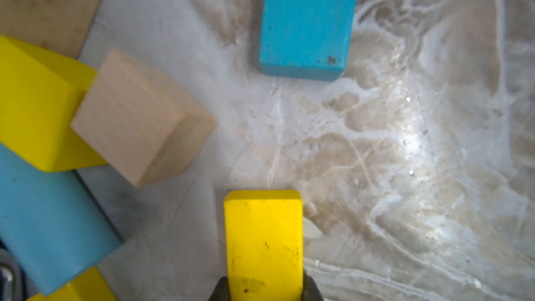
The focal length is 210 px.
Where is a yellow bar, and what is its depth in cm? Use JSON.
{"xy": [263, 214], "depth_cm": 7.2}
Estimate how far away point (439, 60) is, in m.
0.074
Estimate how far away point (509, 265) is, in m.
0.081
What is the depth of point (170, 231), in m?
0.096
